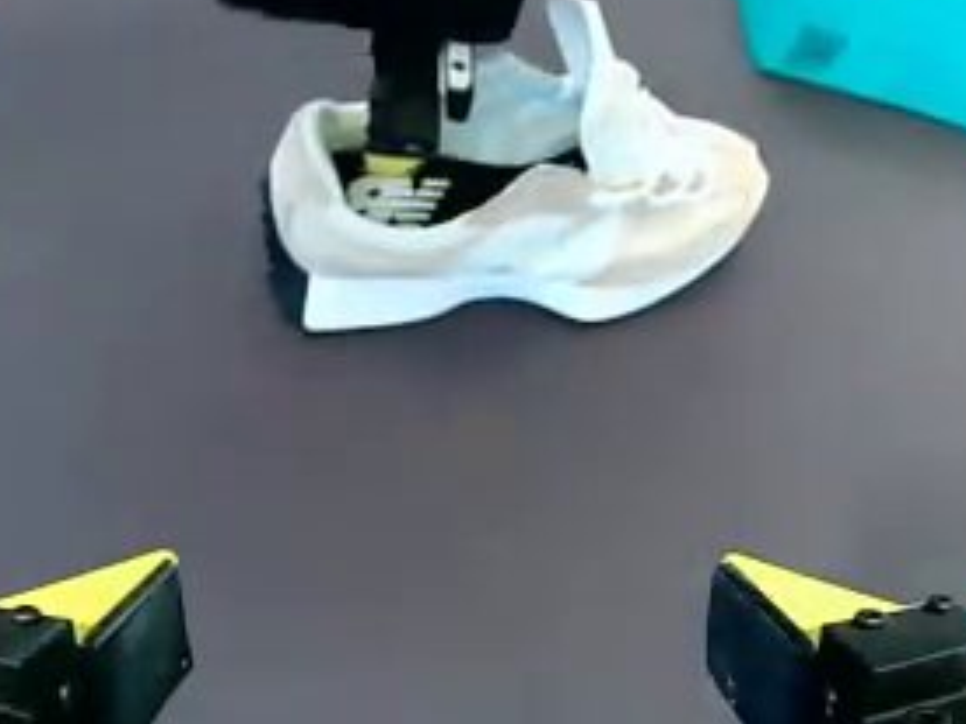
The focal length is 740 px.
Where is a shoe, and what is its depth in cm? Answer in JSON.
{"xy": [631, 218], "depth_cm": 37.2}
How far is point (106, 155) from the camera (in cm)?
43.6
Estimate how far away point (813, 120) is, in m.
0.51
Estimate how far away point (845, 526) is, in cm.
37.2
